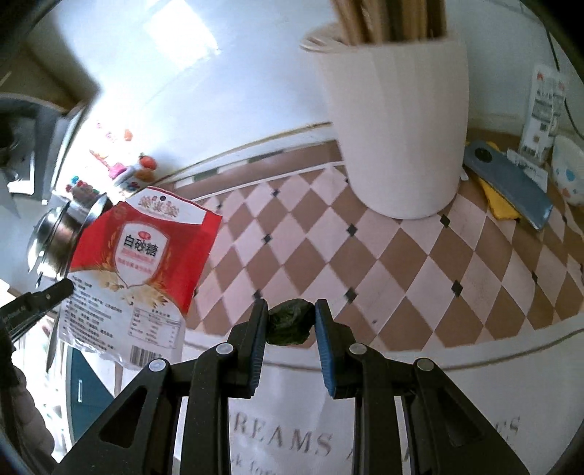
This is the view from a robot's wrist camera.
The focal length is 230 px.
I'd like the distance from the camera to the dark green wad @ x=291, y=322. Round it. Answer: Approx. 11 centimetres.
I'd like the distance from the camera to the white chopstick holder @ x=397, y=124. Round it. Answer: Approx. 14 centimetres.
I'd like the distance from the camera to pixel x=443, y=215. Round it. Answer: Approx. 22 centimetres.
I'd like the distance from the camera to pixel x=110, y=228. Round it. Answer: Approx. 18 centimetres.
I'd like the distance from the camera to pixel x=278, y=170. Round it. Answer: Approx. 37 centimetres.
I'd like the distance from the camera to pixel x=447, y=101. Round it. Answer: Approx. 11 centimetres.
